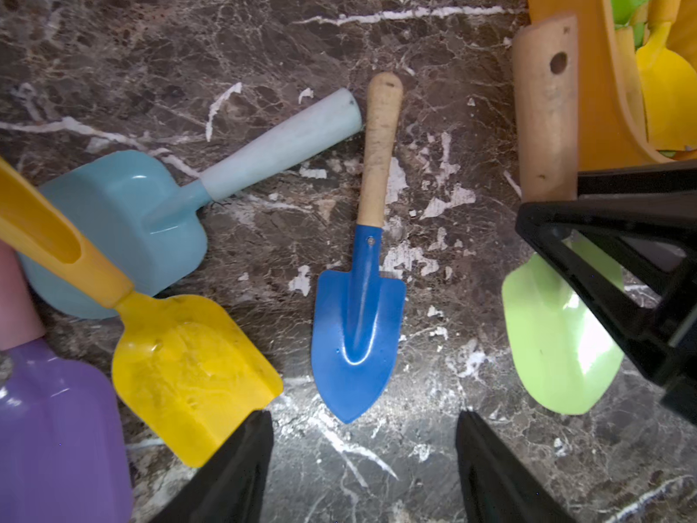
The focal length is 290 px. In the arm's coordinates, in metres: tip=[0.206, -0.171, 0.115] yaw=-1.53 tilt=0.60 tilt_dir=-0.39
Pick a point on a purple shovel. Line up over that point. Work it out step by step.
Purple shovel: at (43, 467)
Where the gripper would land: (320, 352)
Offset right in the picture ≈ -0.140 m
Offset up in the picture ≈ -0.042 m
Picture right, in the arm's axes = (cos(yaw), sin(yaw)) = (cos(-1.53), sin(-1.53)) = (0.041, -0.999)
Picture up, in the arm's axes = (-sin(yaw), cos(yaw)) = (0.999, 0.041)
Move = offset right × picture right + offset up × picture up = -0.140 × (0.041, -0.999) + (-0.042) × (0.999, 0.041) = (-0.048, 0.138) m
Target = tip + move = (0.206, -0.171) + (-0.048, 0.138) = (0.158, -0.033) m
Length of the move = √((-0.048)² + 0.138²) = 0.146 m
Lined up before moving (within 0.02 m)? 0.146 ≥ 0.02, so no
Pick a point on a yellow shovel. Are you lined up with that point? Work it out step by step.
Yellow shovel: at (194, 376)
Where the gripper would land: (320, 352)
Offset right in the picture ≈ -0.075 m
Offset up in the picture ≈ -0.009 m
Picture right, in the arm's axes = (cos(yaw), sin(yaw)) = (cos(-1.53), sin(-1.53)) = (0.041, -0.999)
Picture up, in the arm's axes = (-sin(yaw), cos(yaw)) = (0.999, 0.041)
Move = offset right × picture right + offset up × picture up = -0.075 × (0.041, -0.999) + (-0.009) × (0.999, 0.041) = (-0.012, 0.075) m
Target = tip + move = (0.206, -0.171) + (-0.012, 0.075) = (0.194, -0.096) m
Length of the move = √((-0.012)² + 0.075²) = 0.076 m
Lined up (within 0.02 m)? 0.076 ≥ 0.02, so no
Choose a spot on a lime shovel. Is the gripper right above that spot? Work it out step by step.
Lime shovel: at (566, 353)
Where the gripper would land: (320, 352)
Offset right in the picture ≈ 0.124 m
Offset up in the picture ≈ 0.007 m
Picture right, in the arm's axes = (cos(yaw), sin(yaw)) = (cos(-1.53), sin(-1.53)) = (0.041, -0.999)
Picture up, in the arm's axes = (-sin(yaw), cos(yaw)) = (0.999, 0.041)
Move = offset right × picture right + offset up × picture up = 0.124 × (0.041, -0.999) + 0.007 × (0.999, 0.041) = (0.012, -0.124) m
Target = tip + move = (0.206, -0.171) + (0.012, -0.124) = (0.218, -0.295) m
Length of the move = √(0.012² + (-0.124)²) = 0.125 m
Lined up (within 0.02 m)? 0.125 ≥ 0.02, so no
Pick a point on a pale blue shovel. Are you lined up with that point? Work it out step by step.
Pale blue shovel: at (121, 198)
Where the gripper would land: (320, 352)
Offset right in the picture ≈ -0.113 m
Offset up in the picture ≈ 0.088 m
Picture right, in the arm's axes = (cos(yaw), sin(yaw)) = (cos(-1.53), sin(-1.53)) = (0.041, -0.999)
Picture up, in the arm's axes = (-sin(yaw), cos(yaw)) = (0.999, 0.041)
Move = offset right × picture right + offset up × picture up = -0.113 × (0.041, -0.999) + 0.088 × (0.999, 0.041) = (0.083, 0.116) m
Target = tip + move = (0.206, -0.171) + (0.083, 0.116) = (0.289, -0.055) m
Length of the move = √(0.083² + 0.116²) = 0.143 m
Lined up (within 0.02 m)? 0.143 ≥ 0.02, so no
